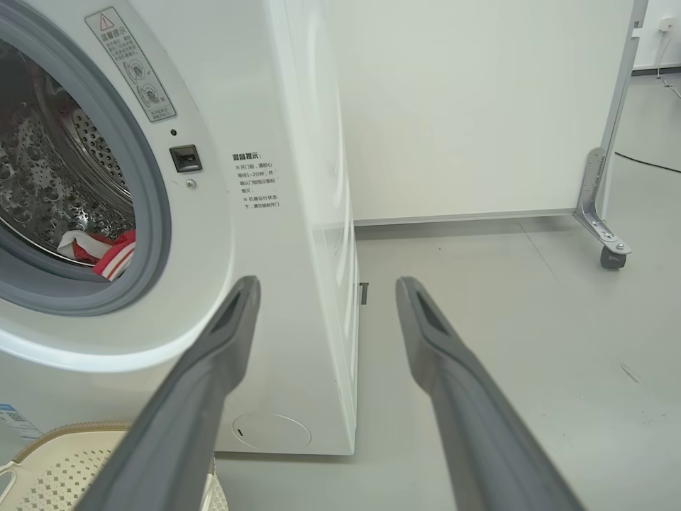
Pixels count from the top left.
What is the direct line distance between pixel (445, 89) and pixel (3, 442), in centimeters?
115.0

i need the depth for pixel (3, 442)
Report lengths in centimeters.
57.1

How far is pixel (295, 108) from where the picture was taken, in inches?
10.3

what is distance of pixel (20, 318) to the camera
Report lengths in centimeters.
39.4

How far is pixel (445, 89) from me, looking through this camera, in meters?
0.800

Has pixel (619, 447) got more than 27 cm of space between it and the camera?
Yep.

